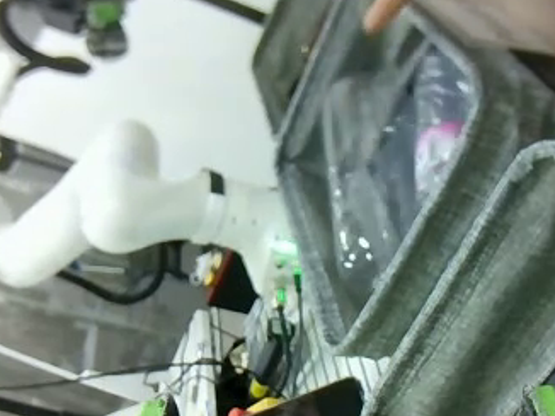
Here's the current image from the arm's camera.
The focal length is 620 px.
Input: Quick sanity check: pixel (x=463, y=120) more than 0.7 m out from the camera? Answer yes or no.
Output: No
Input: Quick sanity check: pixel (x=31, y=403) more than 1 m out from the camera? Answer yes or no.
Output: No
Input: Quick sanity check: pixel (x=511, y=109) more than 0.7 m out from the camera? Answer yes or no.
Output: No
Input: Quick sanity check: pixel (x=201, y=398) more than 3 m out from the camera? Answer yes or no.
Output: No
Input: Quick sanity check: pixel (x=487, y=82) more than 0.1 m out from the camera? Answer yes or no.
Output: Yes
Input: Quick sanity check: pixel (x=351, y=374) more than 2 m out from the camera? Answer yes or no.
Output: No
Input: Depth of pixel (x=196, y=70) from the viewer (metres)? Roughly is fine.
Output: 1.57
